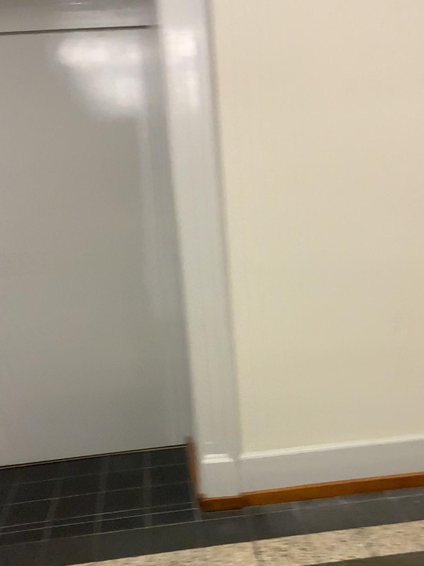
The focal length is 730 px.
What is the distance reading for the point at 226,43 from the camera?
8.81 ft

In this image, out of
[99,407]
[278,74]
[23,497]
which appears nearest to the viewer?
[278,74]

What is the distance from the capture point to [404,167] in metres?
2.83

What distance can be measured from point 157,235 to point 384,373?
3.87 ft

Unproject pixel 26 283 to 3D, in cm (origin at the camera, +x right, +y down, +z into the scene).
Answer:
(-86, 1, 344)

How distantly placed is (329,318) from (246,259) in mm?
418

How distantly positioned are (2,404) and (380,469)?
1.81m

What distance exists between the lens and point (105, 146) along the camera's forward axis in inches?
132

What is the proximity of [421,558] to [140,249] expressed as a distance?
1.82 meters

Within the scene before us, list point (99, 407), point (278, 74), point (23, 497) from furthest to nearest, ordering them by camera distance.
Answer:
point (99, 407) → point (23, 497) → point (278, 74)

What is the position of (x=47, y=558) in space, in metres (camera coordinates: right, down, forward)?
(-0.62, 1.03, 2.70)

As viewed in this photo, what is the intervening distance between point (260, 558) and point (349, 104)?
1.72 metres

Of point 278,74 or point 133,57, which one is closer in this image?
point 278,74

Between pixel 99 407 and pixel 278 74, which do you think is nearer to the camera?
pixel 278 74

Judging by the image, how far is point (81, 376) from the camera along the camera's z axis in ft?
11.6

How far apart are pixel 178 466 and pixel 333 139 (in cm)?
170

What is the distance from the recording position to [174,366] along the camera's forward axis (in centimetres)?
324

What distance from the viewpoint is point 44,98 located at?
3.28m

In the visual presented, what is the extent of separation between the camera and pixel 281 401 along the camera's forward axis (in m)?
2.97

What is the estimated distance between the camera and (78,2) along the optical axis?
3.20 metres

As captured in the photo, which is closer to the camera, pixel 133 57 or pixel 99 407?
pixel 133 57

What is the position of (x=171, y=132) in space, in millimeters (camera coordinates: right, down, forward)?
(-146, -540, 2676)

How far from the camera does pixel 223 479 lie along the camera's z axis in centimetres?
298
